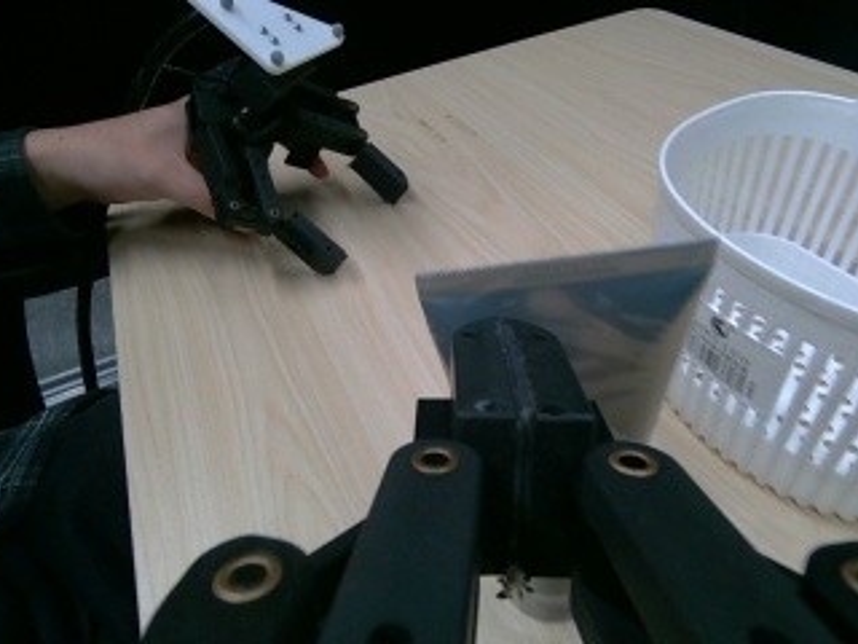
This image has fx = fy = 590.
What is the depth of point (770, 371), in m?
0.188
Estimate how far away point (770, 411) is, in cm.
19.8
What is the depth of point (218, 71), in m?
0.330
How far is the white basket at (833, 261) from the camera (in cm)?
23.7
